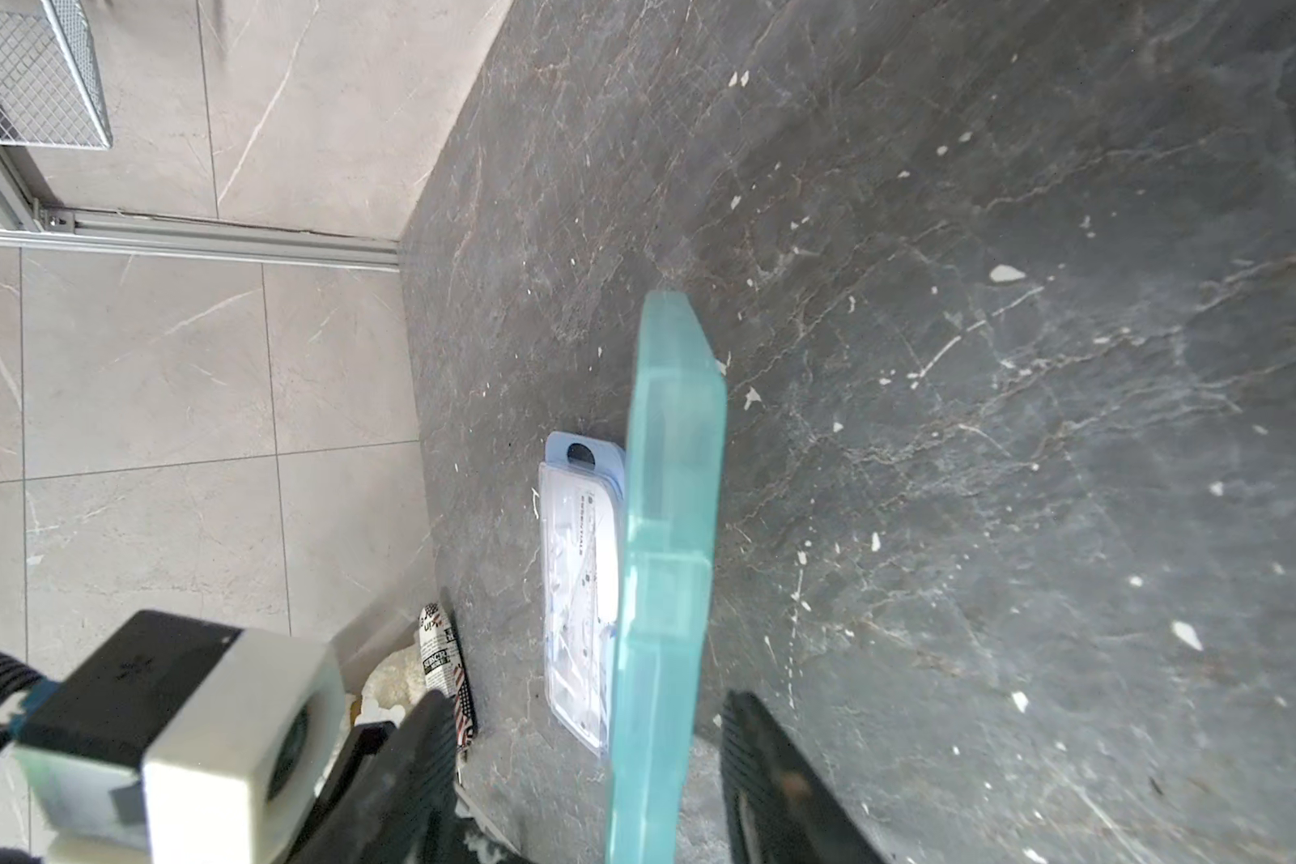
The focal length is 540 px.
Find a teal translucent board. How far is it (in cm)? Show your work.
Pixel: (669, 688)
Edge pixels: (621, 588), (709, 595)
Apparent size = sqrt((709 - 621)^2 + (595 - 588)^2) = 88 px
Actual size ≈ 1.8 cm
Depth = focal length * actual size / apparent size = 540 * 1.8 / 88 = 11.0 cm
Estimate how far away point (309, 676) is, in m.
0.113
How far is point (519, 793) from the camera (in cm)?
54.1
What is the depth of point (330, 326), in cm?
81.5
